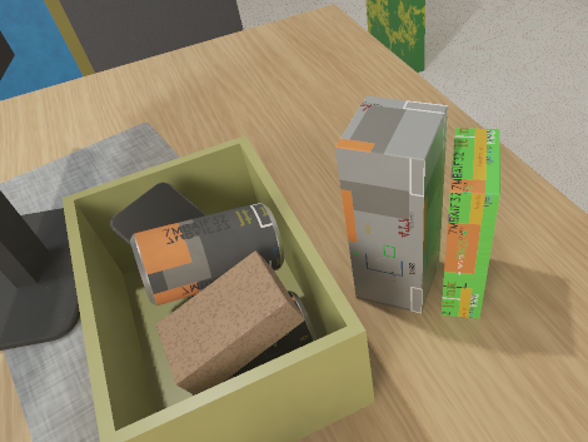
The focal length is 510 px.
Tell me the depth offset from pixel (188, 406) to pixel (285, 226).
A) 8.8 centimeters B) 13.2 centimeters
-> B)
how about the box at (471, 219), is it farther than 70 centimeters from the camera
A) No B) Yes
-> A)
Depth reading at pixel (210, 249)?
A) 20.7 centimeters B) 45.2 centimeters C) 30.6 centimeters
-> B)
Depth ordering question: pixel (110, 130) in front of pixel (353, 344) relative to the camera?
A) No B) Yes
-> A)
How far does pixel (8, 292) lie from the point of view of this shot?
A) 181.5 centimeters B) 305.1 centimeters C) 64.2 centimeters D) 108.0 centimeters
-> C)
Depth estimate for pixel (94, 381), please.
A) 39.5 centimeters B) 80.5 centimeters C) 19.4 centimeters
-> A)
